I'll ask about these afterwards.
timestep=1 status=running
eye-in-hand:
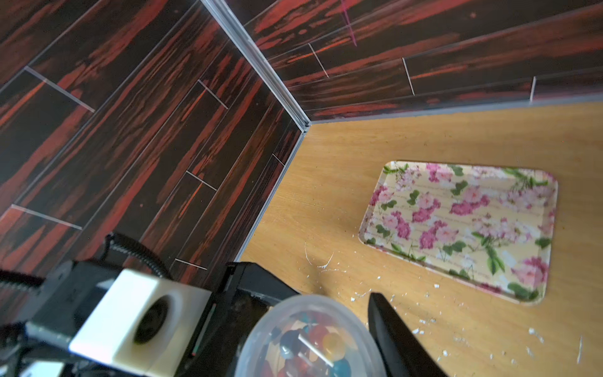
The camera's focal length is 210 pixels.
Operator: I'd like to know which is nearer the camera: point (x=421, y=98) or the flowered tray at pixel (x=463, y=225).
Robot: flowered tray at pixel (x=463, y=225)
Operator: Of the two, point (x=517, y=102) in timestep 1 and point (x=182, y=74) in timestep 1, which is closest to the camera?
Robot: point (x=517, y=102) in timestep 1
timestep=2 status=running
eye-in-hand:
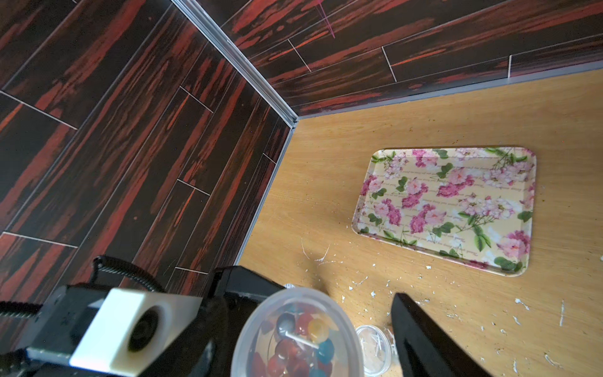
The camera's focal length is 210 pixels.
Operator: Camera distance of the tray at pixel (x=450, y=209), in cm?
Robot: 40.3
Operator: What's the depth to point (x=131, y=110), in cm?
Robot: 53.8
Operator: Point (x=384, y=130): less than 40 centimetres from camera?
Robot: No
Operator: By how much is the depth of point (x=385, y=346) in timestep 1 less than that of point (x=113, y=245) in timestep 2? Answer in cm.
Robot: 46.3
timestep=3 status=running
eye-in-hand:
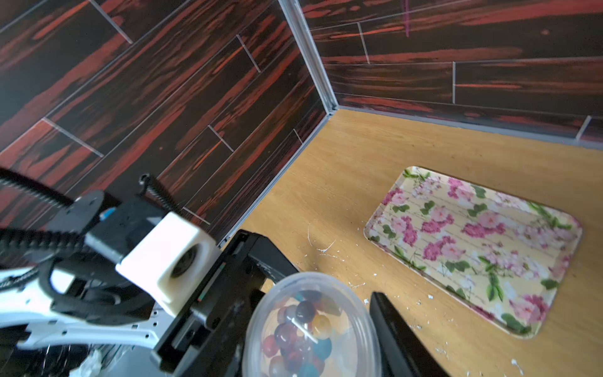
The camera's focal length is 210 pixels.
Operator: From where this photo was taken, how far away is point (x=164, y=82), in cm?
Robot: 53.2
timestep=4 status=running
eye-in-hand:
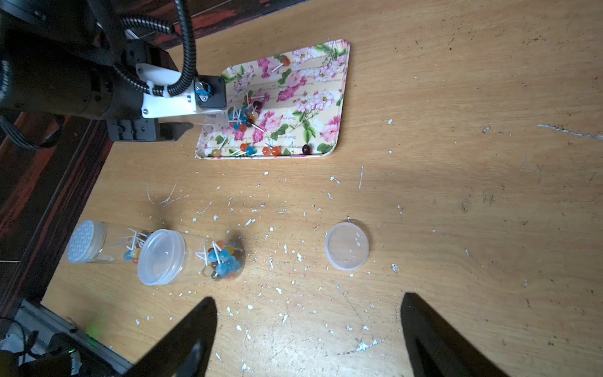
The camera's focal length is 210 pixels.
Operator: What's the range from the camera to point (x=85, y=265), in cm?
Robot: 47.4
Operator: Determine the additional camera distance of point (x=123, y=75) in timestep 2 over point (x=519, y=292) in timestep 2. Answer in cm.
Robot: 21.1
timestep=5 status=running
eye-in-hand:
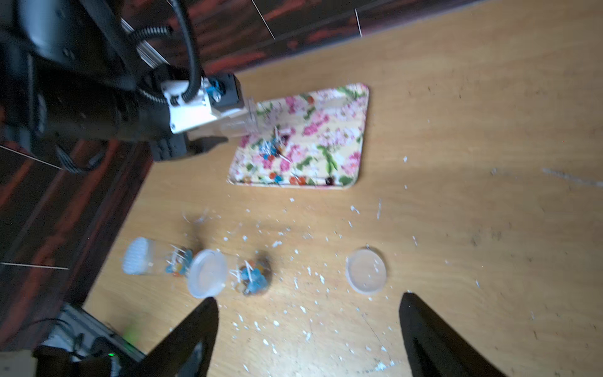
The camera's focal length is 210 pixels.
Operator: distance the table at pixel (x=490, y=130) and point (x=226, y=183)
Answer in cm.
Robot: 49.5
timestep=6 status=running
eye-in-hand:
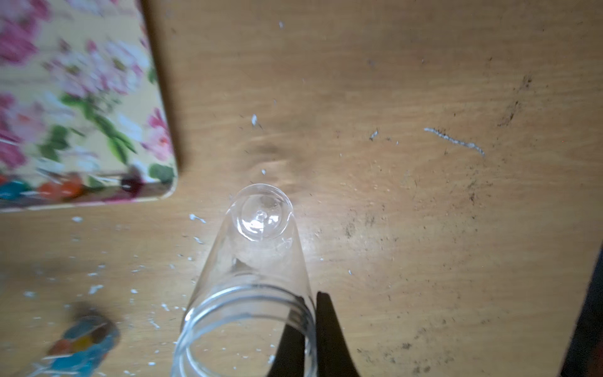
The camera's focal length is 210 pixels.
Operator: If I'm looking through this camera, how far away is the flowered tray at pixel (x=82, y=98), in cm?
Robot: 18.0
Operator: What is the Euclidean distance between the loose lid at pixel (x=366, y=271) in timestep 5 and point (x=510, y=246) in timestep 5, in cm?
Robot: 16.9
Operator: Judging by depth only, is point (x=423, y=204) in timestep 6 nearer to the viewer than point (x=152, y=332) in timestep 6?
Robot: Yes
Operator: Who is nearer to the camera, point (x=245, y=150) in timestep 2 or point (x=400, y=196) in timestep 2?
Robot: point (x=400, y=196) in timestep 2
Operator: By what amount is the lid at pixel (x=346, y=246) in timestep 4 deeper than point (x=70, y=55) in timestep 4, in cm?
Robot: 9.9
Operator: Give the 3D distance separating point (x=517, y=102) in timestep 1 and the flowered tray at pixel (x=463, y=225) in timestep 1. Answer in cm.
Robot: 28.7
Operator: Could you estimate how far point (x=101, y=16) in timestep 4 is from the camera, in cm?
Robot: 16.2
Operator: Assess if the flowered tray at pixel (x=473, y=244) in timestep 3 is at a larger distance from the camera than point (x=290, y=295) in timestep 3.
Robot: Yes
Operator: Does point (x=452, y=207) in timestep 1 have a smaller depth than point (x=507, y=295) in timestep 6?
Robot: No
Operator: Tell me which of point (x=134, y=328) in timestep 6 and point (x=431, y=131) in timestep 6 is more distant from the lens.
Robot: point (x=134, y=328) in timestep 6
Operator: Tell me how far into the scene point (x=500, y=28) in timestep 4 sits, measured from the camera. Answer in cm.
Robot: 28.1
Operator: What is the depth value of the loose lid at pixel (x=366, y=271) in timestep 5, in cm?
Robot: 29.7
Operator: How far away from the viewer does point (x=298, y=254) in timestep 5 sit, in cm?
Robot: 35.4
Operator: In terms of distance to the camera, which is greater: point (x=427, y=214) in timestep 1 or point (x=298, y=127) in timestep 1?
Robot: point (x=298, y=127) in timestep 1
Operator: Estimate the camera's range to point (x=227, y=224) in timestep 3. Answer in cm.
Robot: 78.8
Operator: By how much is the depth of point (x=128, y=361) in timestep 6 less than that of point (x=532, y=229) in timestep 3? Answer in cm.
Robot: 9.7
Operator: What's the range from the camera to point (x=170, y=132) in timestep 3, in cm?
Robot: 57.7
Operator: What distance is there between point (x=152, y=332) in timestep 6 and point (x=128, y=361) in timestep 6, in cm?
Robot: 5.8
